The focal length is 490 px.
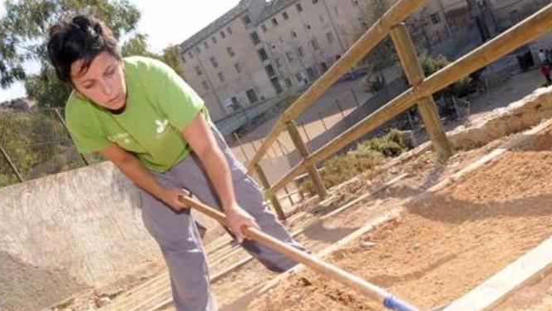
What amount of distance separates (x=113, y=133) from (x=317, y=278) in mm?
1246

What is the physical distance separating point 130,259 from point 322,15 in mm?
41051

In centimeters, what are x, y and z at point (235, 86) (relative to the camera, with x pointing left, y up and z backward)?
(451, 780, -5492)

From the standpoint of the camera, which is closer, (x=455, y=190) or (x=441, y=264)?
(x=441, y=264)

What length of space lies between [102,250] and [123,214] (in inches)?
27.9

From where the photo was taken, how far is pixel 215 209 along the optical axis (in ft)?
9.00

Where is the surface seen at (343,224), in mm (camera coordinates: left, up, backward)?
(-468, -479, -3323)

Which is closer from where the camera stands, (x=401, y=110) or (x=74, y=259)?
(x=401, y=110)

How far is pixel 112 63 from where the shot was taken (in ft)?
7.17

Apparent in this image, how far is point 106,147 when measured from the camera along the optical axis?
2549mm

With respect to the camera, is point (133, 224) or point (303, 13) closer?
point (133, 224)

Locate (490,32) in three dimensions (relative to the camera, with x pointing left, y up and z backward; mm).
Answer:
(-14335, 8261, -32200)

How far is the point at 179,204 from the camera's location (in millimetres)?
2595

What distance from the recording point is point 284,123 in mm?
4934

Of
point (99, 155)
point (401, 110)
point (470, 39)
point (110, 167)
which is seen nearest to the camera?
point (401, 110)

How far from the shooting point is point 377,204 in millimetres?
3339

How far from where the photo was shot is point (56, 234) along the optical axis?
611 cm

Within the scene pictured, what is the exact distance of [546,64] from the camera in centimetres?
2113

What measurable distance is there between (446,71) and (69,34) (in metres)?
1.99

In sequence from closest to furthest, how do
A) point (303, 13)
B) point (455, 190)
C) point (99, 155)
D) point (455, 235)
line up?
point (455, 235) < point (455, 190) < point (99, 155) < point (303, 13)

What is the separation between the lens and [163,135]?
2.47 m

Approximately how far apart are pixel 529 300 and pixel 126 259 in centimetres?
620

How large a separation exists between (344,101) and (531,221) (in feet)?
120
